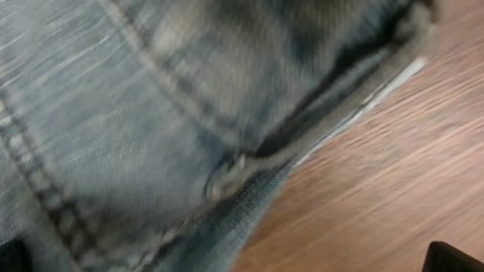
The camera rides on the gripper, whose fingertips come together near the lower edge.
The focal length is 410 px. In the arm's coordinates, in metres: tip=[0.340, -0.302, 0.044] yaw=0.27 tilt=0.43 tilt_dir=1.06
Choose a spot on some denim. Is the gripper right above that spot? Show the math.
Denim: pixel (109, 49)
Where the gripper would land: (181, 192)
Offset right in the image ≈ -0.023 m
Offset up in the image ≈ 0.050 m
Image right, in the arm's axes = (cos(yaw), sin(yaw)) = (cos(0.27), sin(0.27)) = (0.964, 0.267)
Image up, in the arm's axes = (-sin(yaw), cos(yaw)) = (-0.267, 0.964)
Move = offset right * image right + offset up * image up = -0.023 * (0.964, 0.267) + 0.050 * (-0.267, 0.964) = (-0.036, 0.042) m
Target = tip + move = (0.340, -0.302) + (-0.036, 0.042) = (0.304, -0.260) m
Distance to move = sqrt((-0.036)^2 + 0.042^2) = 0.055 m
Lined up (within 0.02 m)? 0.055 >= 0.02, so no
